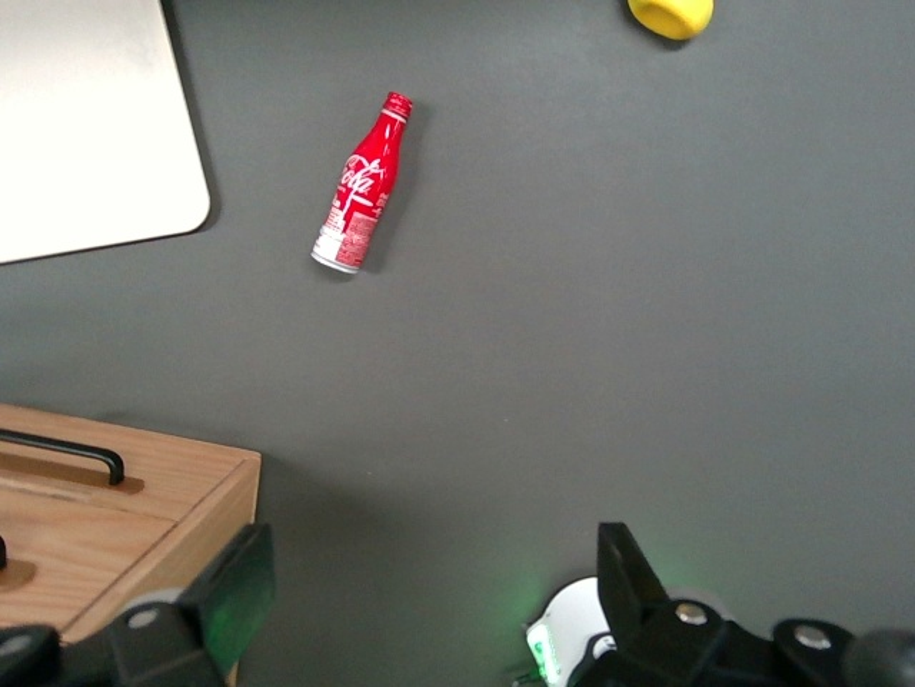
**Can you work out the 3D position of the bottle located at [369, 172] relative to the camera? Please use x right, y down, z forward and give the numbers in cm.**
(-9.8, -17.8, 57.1)

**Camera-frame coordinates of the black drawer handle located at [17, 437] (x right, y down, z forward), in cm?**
(-44.4, 9.2, 54.3)

